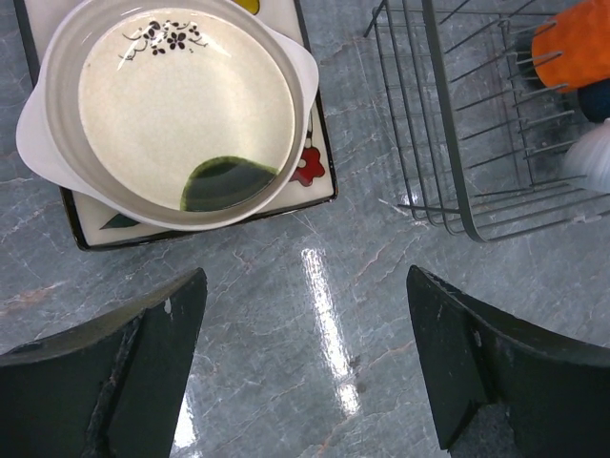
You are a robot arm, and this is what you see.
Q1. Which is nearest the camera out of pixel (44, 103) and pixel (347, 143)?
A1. Should be pixel (44, 103).

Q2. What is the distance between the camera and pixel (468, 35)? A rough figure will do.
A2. I'd say 42 centimeters.

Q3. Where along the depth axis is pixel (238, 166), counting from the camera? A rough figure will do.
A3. It's 29 centimeters away.

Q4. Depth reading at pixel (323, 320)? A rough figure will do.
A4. It's roughly 35 centimeters from the lens.

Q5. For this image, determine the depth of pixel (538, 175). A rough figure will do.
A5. 46 centimeters from the camera.

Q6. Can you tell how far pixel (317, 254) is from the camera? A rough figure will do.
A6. I'd say 35 centimeters.

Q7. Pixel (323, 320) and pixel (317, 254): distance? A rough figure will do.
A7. Around 6 centimeters.

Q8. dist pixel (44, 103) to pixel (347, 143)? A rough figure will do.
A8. Best guess: 24 centimeters.

